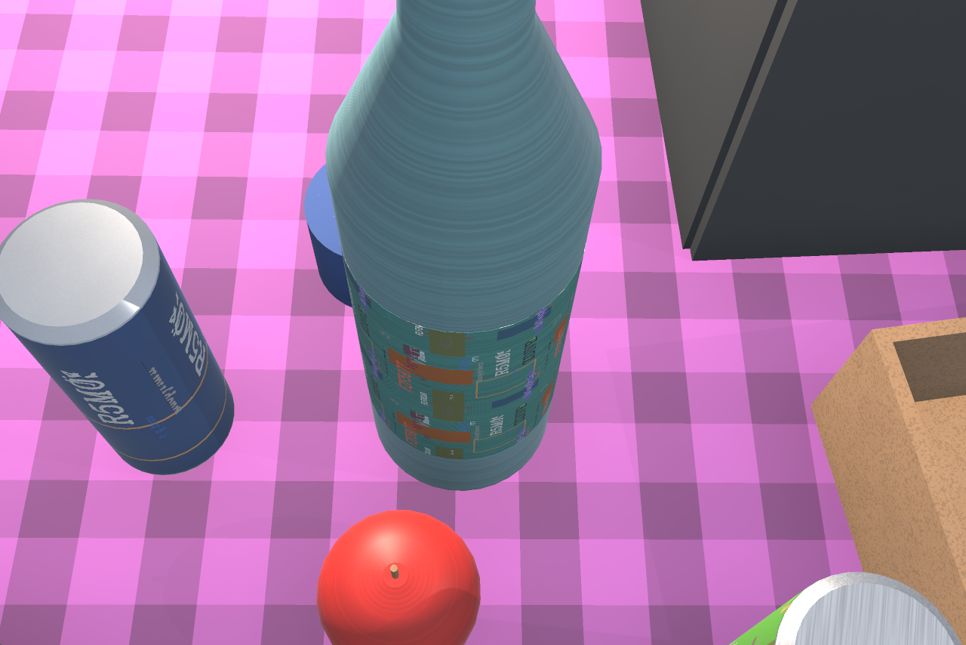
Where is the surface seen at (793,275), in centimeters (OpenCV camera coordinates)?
(14.5, -2.2, 48.4)

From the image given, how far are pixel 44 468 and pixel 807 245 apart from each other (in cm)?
35.1

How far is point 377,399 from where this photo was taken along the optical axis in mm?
387

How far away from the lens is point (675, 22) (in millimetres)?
483

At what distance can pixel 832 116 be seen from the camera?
392 mm

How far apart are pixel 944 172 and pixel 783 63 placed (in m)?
0.114

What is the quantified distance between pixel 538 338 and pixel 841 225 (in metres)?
0.209

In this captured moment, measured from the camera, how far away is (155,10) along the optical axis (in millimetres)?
547

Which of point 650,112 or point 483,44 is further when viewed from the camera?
point 650,112

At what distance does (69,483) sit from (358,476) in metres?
0.120

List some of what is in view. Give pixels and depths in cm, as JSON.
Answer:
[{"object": "can", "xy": [115, 333], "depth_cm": 32.1}]

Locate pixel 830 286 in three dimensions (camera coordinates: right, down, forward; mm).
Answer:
(162, -17, 481)

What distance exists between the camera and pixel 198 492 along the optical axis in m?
0.430

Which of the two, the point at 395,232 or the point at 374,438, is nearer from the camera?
the point at 395,232

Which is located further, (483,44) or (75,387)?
(75,387)

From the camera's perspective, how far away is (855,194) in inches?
17.42

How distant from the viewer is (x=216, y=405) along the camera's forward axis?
41.3 centimetres

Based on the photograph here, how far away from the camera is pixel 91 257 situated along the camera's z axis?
0.326 metres
